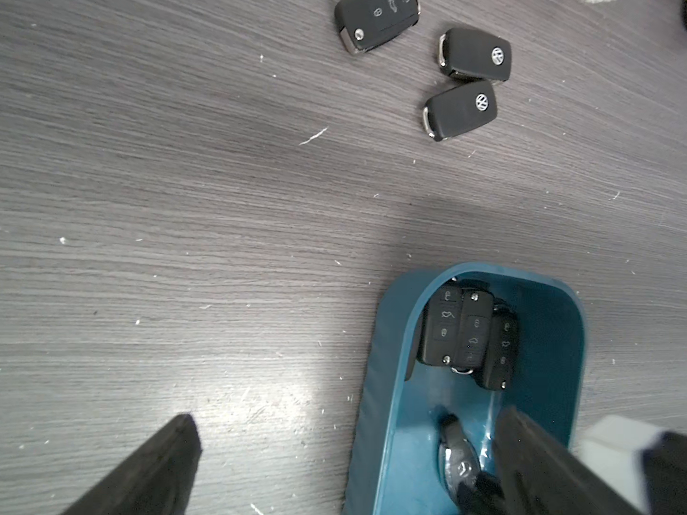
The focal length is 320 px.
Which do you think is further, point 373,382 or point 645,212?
point 645,212

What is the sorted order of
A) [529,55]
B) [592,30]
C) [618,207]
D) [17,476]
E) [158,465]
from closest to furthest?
[158,465] → [17,476] → [529,55] → [592,30] → [618,207]

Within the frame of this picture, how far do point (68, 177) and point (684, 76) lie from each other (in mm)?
627

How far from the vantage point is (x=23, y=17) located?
16.4 cm

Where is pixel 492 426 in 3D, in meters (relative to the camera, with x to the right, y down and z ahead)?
(0.135, 0.144, 0.292)

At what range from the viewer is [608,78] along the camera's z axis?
0.334 metres

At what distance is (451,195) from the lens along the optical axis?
10.62 inches

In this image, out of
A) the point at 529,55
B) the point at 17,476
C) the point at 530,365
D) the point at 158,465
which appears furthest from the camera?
the point at 529,55

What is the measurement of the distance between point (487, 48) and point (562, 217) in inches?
6.77

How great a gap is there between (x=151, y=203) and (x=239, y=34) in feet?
0.376

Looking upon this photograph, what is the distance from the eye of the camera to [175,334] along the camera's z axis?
0.655 ft

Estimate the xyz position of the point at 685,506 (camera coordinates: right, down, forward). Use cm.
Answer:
(12.0, 8.2, 11.3)

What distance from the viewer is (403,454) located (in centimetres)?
26.2

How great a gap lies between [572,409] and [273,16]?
33.5 cm

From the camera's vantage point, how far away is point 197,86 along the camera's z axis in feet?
0.639

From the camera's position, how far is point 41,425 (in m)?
0.178

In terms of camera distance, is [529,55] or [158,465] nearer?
[158,465]

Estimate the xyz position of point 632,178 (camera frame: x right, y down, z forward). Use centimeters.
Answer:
(32.5, -8.3, 35.9)

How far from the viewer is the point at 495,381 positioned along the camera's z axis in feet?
0.872

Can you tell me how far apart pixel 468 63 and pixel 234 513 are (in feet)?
1.163

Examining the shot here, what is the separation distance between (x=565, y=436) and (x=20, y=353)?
35.6 cm

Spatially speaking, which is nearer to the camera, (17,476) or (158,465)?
(158,465)

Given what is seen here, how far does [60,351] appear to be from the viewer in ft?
0.587
